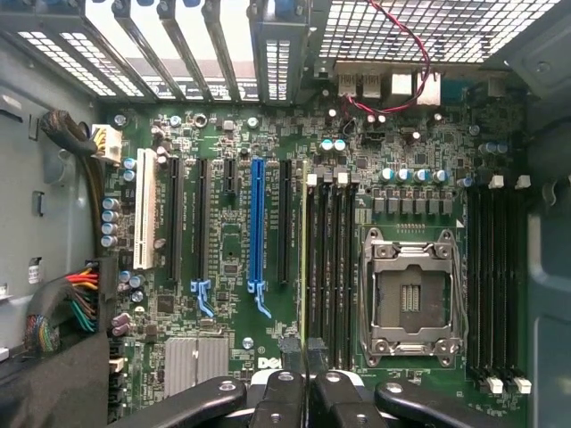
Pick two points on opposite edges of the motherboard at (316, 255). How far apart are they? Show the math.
Actual size ≈ 29.5 cm
Opposite edges: (119, 258), (510, 254)
Size in pixels = √((510 − 119)² + (258 − 254)²) = 391 px
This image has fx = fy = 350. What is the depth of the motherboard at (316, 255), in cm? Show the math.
Distance = focal length × actual size ÷ size in pixels = 350 × 29.5 ÷ 391 = 26.4 cm
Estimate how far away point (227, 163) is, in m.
0.257
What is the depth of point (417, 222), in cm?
26.8
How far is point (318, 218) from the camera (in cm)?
26.5
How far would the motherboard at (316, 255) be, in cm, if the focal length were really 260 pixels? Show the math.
Distance = focal length × actual size ÷ size in pixels = 260 × 29.5 ÷ 391 = 19.6 cm
